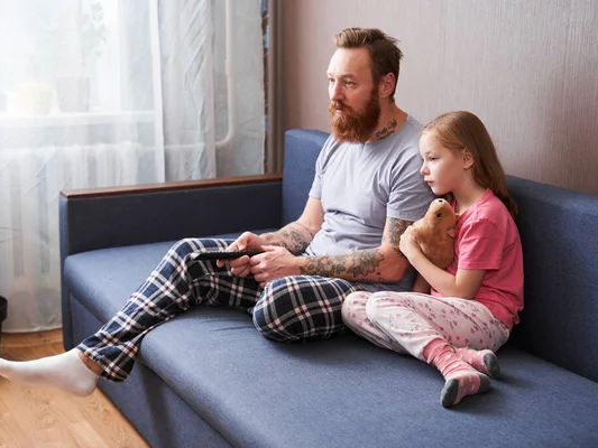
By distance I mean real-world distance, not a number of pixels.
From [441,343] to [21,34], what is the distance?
2.06m

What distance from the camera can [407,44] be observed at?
2.89m

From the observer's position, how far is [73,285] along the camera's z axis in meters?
2.88

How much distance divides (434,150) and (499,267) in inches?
13.0

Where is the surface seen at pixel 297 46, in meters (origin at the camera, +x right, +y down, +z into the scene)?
(0.00, -0.72, 3.57)

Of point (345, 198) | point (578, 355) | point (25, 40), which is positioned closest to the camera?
point (578, 355)

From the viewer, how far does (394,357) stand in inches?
81.2

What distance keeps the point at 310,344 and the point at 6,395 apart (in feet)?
3.98

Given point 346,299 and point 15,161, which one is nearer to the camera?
point 346,299

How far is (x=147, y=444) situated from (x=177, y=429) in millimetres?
333

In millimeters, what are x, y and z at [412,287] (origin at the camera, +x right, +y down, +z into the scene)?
(306, 171, 2370)

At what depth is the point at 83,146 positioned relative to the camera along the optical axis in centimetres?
337

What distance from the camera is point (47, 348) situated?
128 inches

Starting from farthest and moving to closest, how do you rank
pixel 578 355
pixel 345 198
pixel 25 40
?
pixel 25 40 → pixel 345 198 → pixel 578 355

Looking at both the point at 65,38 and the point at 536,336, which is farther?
the point at 65,38

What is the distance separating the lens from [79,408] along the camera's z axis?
274 centimetres

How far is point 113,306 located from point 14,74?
117 cm

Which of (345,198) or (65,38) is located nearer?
(345,198)

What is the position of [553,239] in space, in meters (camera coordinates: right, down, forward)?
(0.61, 0.04, 2.10)

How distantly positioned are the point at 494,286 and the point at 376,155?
53cm

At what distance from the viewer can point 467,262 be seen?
6.82ft

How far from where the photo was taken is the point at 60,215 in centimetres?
302

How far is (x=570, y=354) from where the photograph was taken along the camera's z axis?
2.08m
